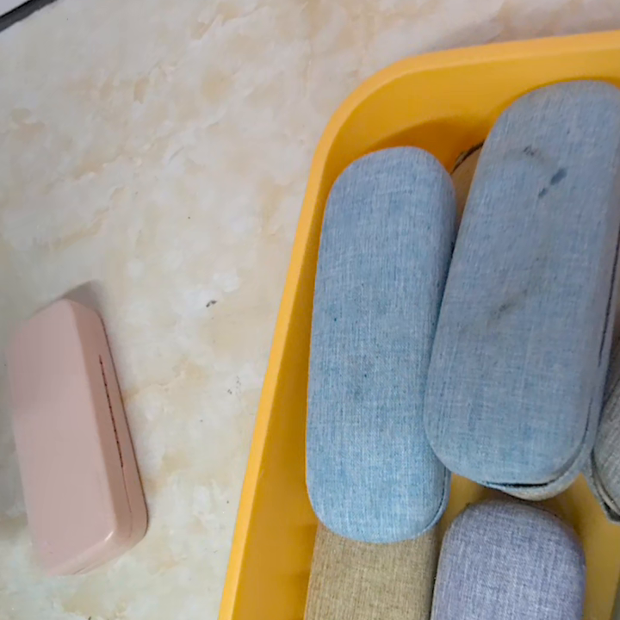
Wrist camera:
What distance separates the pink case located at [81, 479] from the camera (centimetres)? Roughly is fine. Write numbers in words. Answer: Thirty-six centimetres
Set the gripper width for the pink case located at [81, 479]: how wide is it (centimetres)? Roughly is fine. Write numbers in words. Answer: Eight centimetres
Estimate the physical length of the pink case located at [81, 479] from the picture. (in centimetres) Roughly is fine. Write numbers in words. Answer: Seventeen centimetres
